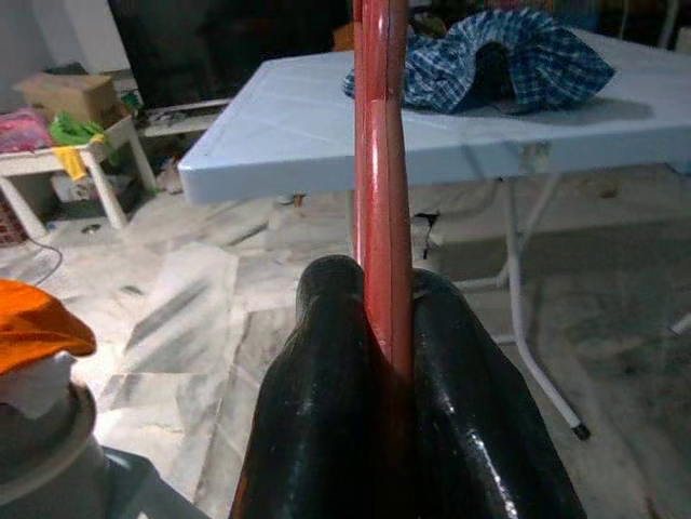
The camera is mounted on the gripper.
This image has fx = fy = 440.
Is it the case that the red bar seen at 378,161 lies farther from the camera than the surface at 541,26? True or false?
false
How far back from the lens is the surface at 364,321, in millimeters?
The camera is 73 mm from the surface at 364,321.
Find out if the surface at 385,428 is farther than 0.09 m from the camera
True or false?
false
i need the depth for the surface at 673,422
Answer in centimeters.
It's roughly 95.1 cm from the lens.
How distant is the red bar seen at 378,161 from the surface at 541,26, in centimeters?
Around 47.2 cm, point to point.
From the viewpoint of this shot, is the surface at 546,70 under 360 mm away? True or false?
false
